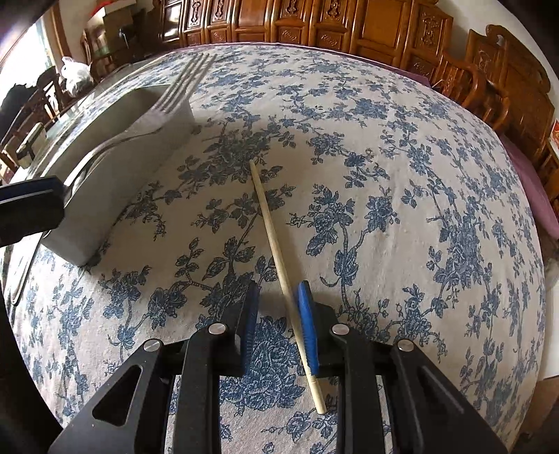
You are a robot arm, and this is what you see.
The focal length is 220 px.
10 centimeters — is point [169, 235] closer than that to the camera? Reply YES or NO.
NO

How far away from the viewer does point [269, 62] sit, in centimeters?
32.8 centimeters, roughly.

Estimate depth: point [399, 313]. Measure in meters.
About 0.121 meters from the camera.

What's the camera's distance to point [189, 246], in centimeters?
Its depth is about 14.4 centimeters.

